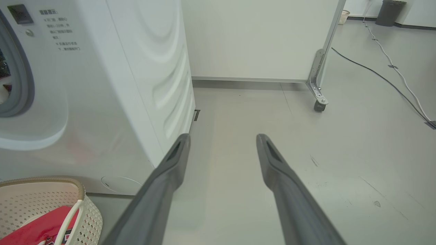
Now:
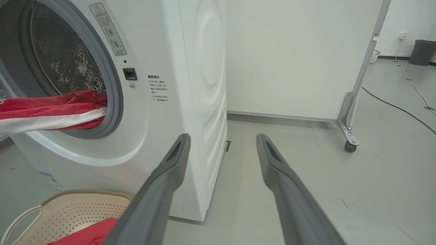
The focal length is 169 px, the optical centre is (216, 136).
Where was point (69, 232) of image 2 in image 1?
[16, 227]
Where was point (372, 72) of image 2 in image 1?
[341, 32]
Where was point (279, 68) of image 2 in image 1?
[246, 22]
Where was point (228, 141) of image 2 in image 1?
[196, 110]
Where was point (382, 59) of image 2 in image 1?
[351, 20]
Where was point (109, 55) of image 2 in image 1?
out of view
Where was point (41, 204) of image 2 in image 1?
out of view
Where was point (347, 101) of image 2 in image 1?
[317, 59]
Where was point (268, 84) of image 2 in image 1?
[235, 43]
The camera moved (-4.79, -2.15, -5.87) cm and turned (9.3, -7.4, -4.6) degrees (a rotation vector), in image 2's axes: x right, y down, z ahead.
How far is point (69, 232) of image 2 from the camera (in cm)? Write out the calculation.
Match in image 1: (16, 227)
Lens distortion: too large to triangulate
Estimated depth ≈ 51.2 cm
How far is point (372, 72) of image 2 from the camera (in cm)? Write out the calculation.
Match in image 1: (341, 32)
Lens distortion: too large to triangulate
Estimated depth ≈ 196.2 cm
